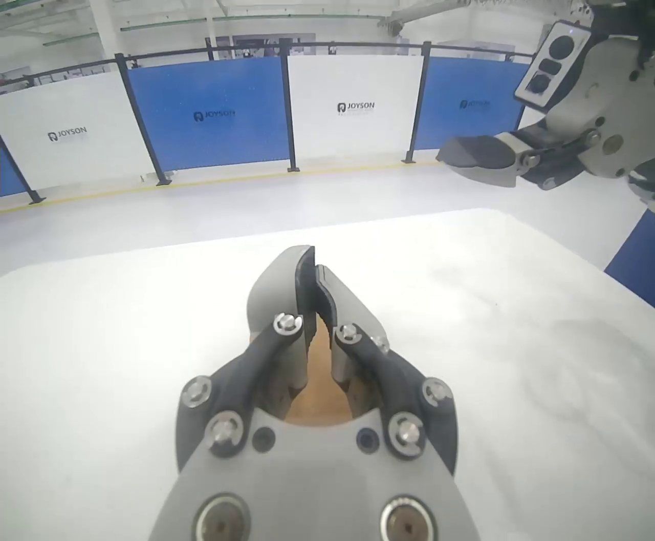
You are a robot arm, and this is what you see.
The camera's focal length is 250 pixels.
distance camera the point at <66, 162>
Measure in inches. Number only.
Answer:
98.0
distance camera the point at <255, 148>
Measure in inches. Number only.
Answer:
110.4
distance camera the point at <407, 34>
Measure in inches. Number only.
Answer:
154.8
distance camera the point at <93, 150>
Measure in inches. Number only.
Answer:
97.9
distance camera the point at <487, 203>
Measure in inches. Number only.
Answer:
85.3
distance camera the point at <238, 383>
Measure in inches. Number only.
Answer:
2.8
